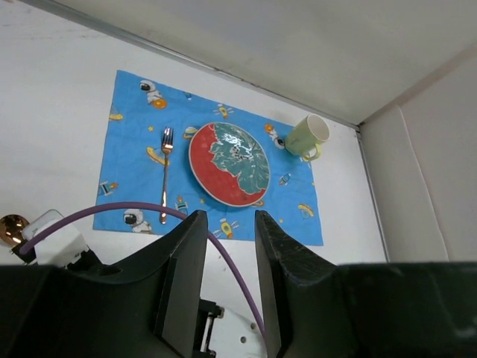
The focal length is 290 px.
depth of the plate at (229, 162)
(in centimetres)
approx. 69.8 centimetres
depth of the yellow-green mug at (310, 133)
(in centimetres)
approx. 74.4 centimetres
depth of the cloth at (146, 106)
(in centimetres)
approx. 64.5 centimetres
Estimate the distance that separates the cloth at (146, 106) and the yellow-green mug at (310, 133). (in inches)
approx. 15.8 inches
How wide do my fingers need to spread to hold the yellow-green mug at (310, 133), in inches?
approx. 4.7 inches
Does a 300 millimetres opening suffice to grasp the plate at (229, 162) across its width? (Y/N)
Y
